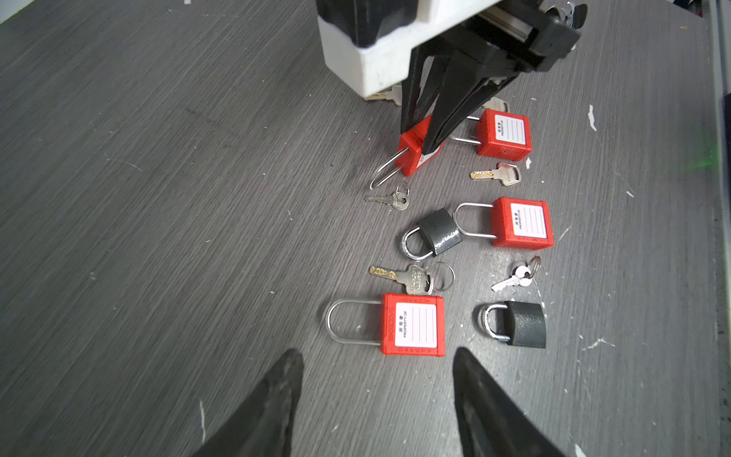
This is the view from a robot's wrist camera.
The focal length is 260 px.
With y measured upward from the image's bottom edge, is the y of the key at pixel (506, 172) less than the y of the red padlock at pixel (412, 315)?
no

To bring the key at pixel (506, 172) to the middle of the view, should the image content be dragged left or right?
left

